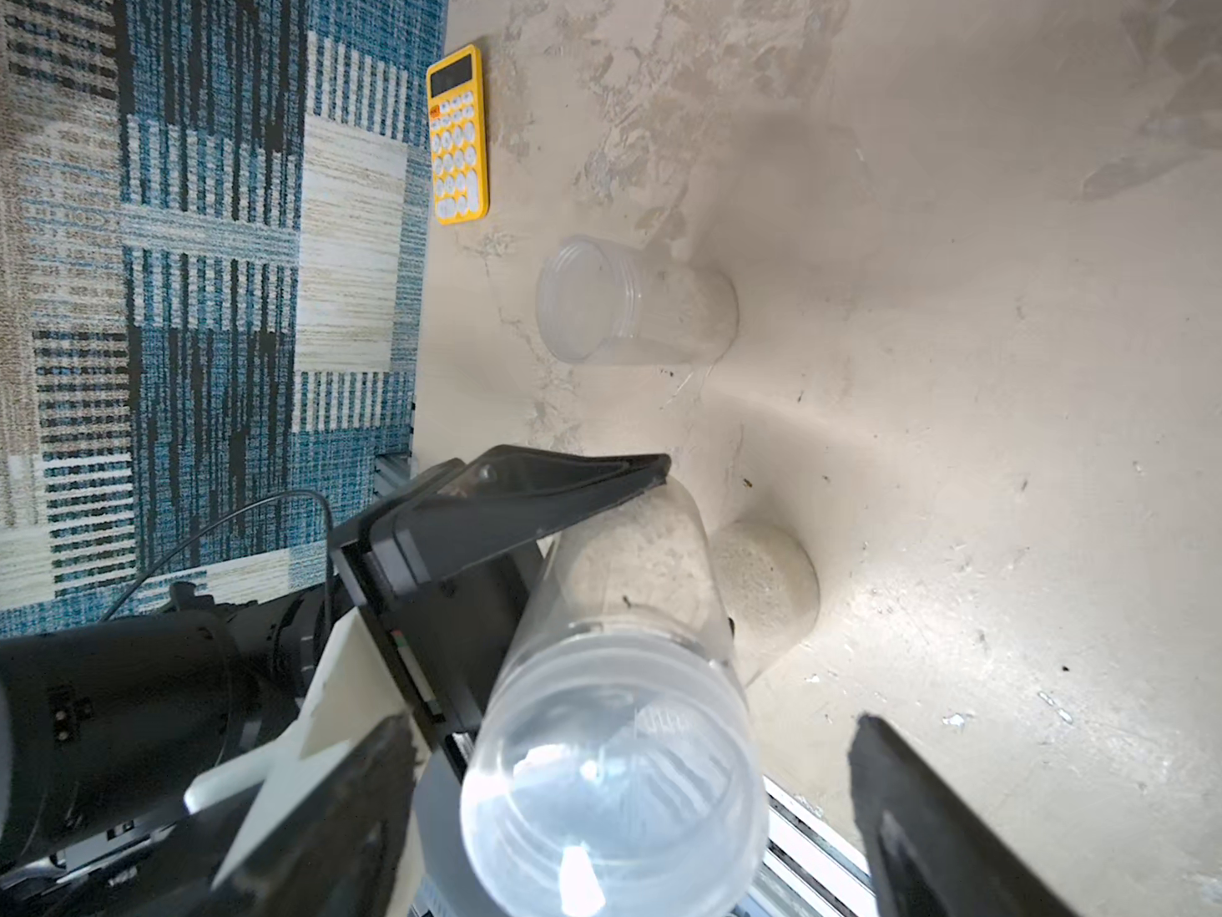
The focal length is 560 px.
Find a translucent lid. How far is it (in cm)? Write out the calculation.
Location: (617, 817)
Edge pixels: (464, 782), (762, 788)
Span in pixels = √((762 - 464)² + (788 - 782)²) = 298 px
True span ≈ 5.4 cm
Distance = focal length × true span / span in pixels = 560 × 5.4 / 298 = 10.1 cm
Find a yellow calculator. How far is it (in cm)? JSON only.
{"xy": [461, 197], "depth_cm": 55.5}
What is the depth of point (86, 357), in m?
0.508
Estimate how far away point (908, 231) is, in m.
0.305
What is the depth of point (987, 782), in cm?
30.2
